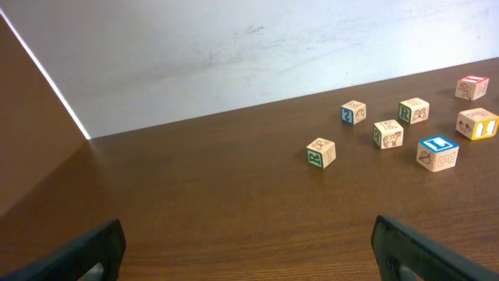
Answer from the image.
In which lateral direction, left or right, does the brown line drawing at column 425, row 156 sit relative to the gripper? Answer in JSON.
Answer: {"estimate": "right"}
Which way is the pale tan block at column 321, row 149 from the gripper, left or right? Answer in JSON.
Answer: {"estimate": "right"}
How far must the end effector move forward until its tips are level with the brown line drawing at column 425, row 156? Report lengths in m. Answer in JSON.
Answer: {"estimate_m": 0.209}
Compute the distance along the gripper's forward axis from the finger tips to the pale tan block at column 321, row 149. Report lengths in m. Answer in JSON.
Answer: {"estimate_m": 0.248}
